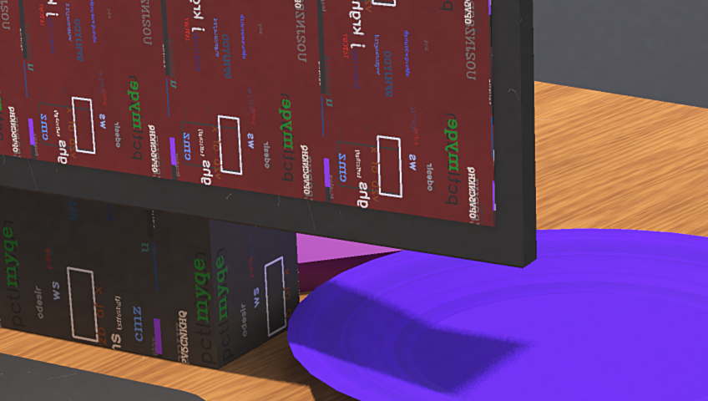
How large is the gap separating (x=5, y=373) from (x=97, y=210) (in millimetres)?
78

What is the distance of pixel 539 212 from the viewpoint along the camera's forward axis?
106.8 cm

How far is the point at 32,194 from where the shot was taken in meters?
0.91

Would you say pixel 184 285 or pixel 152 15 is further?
pixel 184 285

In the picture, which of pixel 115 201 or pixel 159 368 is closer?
pixel 115 201

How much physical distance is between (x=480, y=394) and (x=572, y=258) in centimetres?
14.3

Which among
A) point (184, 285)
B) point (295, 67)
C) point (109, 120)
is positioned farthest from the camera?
point (184, 285)

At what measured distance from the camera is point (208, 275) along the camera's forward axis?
87.3cm

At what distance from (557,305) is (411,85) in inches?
12.09

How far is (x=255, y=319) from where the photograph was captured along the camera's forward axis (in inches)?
35.53

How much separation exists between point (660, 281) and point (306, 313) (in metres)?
0.16

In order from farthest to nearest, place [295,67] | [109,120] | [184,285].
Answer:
[184,285] → [109,120] → [295,67]

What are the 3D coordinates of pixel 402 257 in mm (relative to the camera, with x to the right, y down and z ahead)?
(21, 25, 959)

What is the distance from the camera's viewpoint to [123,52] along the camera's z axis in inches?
27.34

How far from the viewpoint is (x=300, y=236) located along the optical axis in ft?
3.40

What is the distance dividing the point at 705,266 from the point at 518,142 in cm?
33.7

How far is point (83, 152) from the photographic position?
71.5 centimetres

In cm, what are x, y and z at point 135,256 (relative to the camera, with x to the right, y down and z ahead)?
(-8.8, 2.3, 89.0)

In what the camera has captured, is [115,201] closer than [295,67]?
No

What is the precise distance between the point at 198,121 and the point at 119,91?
3.1cm

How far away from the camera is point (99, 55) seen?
700 millimetres

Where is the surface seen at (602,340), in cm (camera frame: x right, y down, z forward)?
(10.0, 5.6, 88.8)

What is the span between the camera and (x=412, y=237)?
65.5 centimetres
